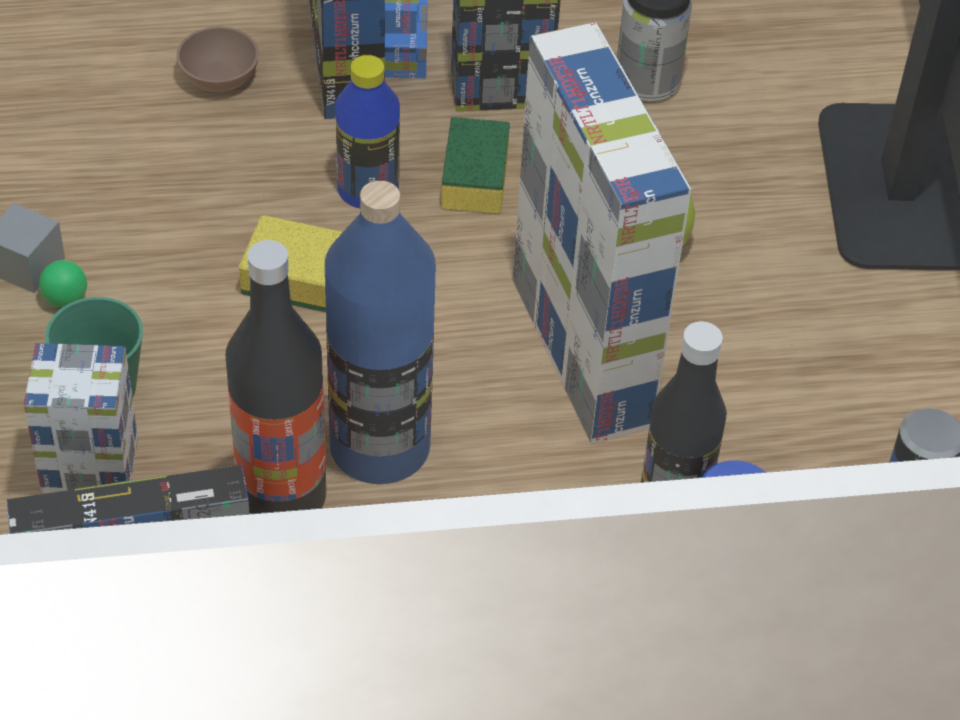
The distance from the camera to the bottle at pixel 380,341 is 1.69 meters.
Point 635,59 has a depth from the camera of 2.11 meters.
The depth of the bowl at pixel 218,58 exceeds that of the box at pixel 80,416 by 0.43 meters.
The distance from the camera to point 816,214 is 2.06 meters.
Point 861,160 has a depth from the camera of 2.10 meters.
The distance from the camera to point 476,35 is 2.06 meters.
